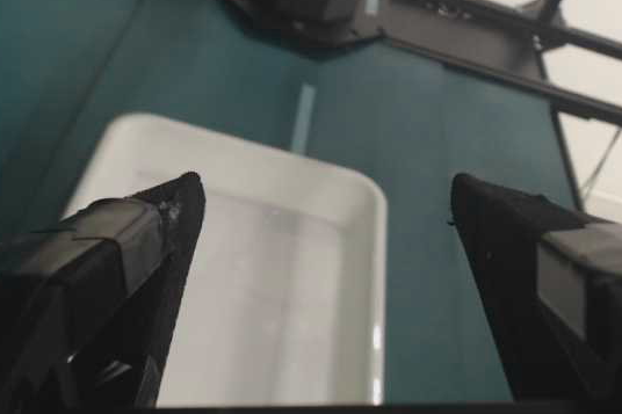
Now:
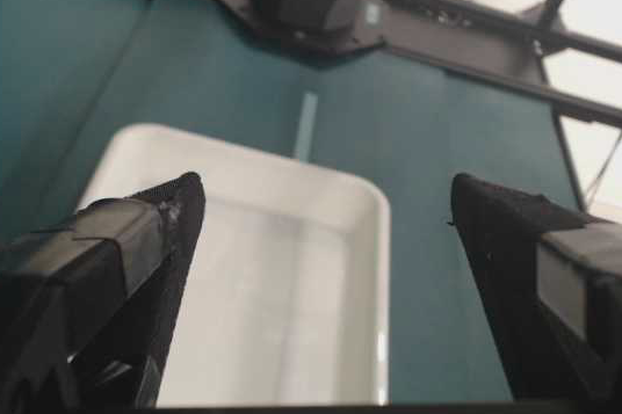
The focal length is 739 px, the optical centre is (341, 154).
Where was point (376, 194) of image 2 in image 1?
[373, 189]
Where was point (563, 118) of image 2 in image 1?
[561, 115]
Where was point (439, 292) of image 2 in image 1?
[435, 289]
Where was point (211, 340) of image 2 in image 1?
[205, 335]
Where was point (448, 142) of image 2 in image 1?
[446, 137]
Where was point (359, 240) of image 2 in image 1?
[355, 236]
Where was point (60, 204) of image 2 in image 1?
[54, 196]
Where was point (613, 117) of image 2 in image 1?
[612, 115]
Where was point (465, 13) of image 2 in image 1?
[465, 6]
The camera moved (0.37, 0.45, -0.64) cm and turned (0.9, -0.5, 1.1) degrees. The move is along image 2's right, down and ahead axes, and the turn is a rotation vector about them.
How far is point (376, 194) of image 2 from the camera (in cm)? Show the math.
Match in image 1: (373, 189)
Lens distortion: small
Without the rotation = (373, 189) rotated by (-0.9, 0.5, -1.1) degrees = (380, 200)
Parallax in y = 200 - 194 = 6 px, too small to triangulate
Estimated depth ≈ 58.2 cm
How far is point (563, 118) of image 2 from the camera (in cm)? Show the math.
Match in image 1: (561, 115)
Lens distortion: small
Without the rotation = (561, 115) rotated by (-0.9, 0.5, -1.1) degrees = (567, 122)
Parallax in x = 567 - 563 = 4 px, too small to triangulate
Estimated depth ≈ 86.0 cm
